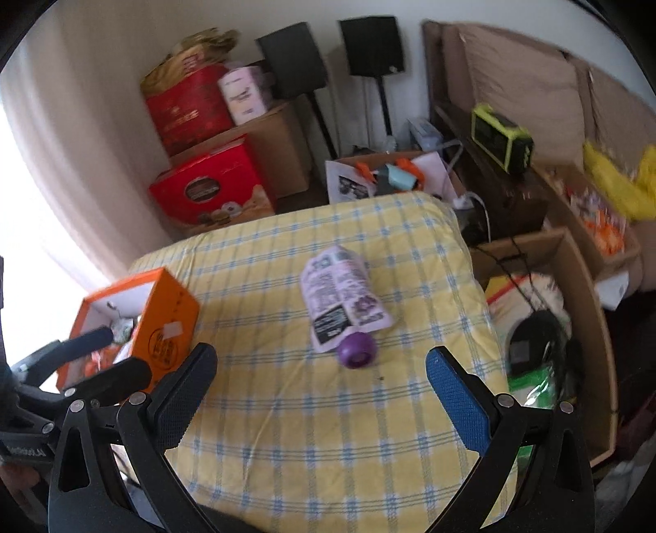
(1) How far does the spot at pixel (474, 463) lie from the point of view of this shot? In mm, please. No need to be exact. Say it as you would aloud.
Solution: One hundred twenty-one millimetres.
(2) The spot at pixel (320, 172) or the spot at pixel (316, 453), which one's closer?
Solution: The spot at pixel (316, 453).
(3) Hey, which is nearer the camera, the spot at pixel (403, 249) or the point near (342, 293)?
Solution: The point near (342, 293).
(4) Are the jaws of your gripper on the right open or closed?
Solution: Open
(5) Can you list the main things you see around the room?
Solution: Covered table, boxes, sofa, speakers, curtain, gripper arms
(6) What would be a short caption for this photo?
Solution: Robot grippers over a cloth-covered table in a cluttered room
